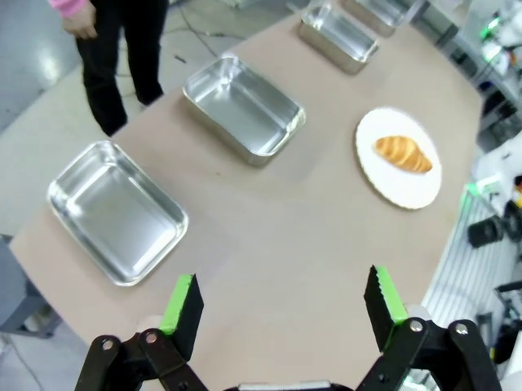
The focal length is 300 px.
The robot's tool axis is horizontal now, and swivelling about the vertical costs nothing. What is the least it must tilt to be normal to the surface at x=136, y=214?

Approximately 89 degrees

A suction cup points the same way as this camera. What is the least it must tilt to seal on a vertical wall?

Approximately 66 degrees

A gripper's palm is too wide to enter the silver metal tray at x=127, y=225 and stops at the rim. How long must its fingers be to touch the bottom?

Approximately 1.9 inches

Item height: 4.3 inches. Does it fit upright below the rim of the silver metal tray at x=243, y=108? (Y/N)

N

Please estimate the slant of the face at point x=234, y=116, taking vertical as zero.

Approximately 88 degrees

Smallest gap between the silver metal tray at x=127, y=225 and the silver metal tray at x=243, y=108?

Approximately 4.7 inches

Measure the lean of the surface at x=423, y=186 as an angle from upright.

Approximately 81 degrees

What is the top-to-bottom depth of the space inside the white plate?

Approximately 0.4 inches

